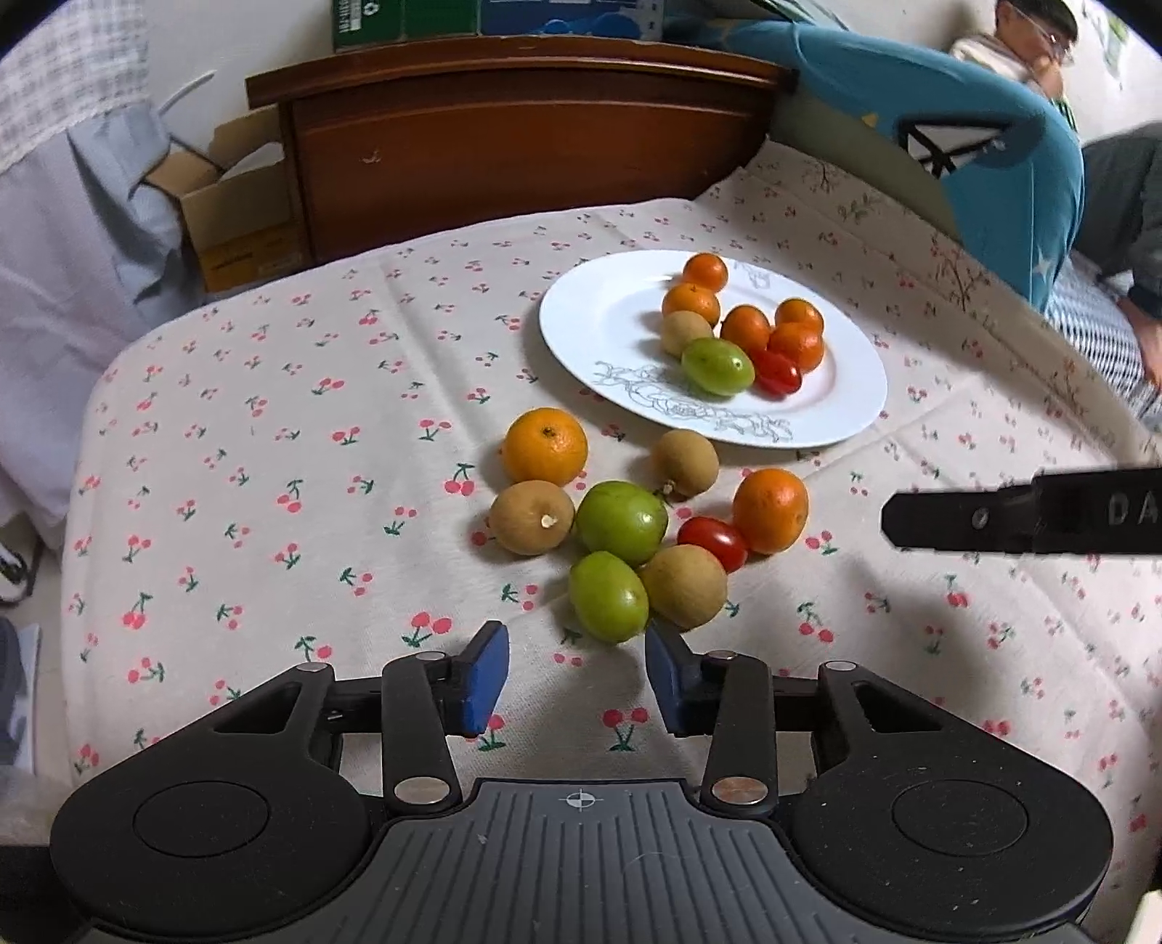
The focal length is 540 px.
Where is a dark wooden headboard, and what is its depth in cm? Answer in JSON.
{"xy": [508, 138], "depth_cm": 38.2}
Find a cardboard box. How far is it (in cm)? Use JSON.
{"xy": [239, 217], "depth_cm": 42.9}
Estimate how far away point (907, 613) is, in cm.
18.9
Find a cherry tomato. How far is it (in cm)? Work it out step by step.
Position in the image: (714, 541)
Endpoints: (684, 522), (747, 559)
Apparent size = sqrt((747 - 684)**2 + (559 - 522)**2) = 73 px
True size ~ 2.8 cm
Distance = focal length * true size / apparent size = 540 * 2.8 / 73 = 20.7 cm
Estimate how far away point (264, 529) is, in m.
0.200
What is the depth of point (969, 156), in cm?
25.9
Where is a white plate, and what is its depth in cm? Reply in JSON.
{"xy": [617, 320], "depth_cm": 30.4}
